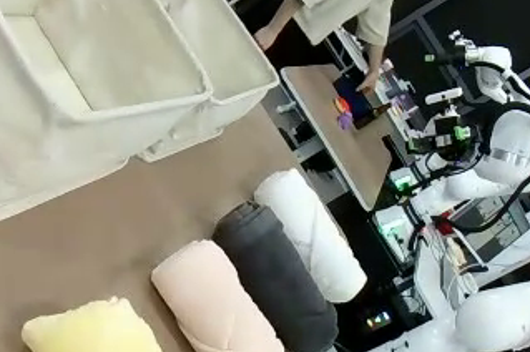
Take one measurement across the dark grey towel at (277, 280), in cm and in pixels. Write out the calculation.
True size ≈ 20.4 cm
Edge pixels: (233, 209), (322, 350)
Size in the image = √((322 − 233)² + (350 − 209)²) = 167 px
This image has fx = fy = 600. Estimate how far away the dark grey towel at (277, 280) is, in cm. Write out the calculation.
Depth = focal length × true size / size in the image = 600 × 20.4 / 167 = 73.3 cm
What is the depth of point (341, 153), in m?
2.125
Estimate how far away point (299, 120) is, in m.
2.225
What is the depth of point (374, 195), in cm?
228.4
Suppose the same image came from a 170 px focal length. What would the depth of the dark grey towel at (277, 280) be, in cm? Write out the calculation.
Depth = focal length × true size / size in the image = 170 × 20.4 / 167 = 20.8 cm
